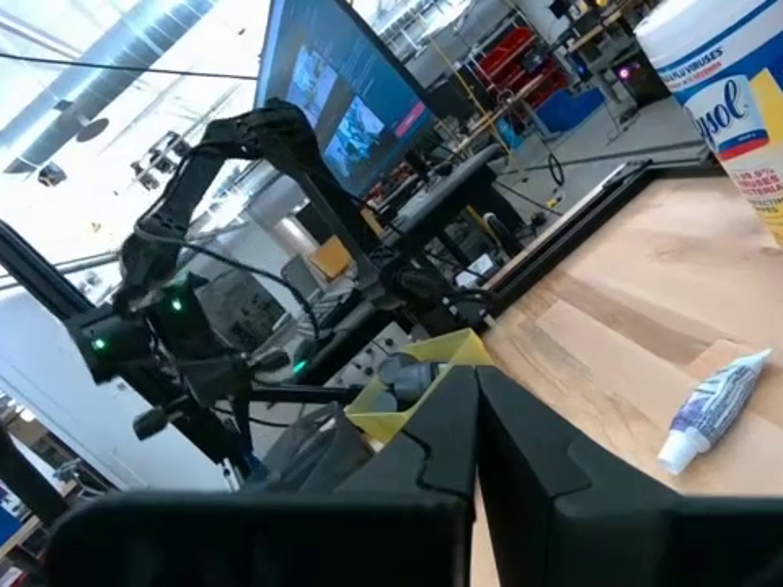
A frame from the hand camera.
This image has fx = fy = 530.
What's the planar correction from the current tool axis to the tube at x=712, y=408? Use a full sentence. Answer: Aligning the claw with the tube at x=712, y=408 in the gripper frame takes 16.5 cm to the right and 12.2 cm down.
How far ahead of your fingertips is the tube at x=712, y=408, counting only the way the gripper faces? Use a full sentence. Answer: The along-axis distance from the fingertips to the tube at x=712, y=408 works out to 18.2 cm.
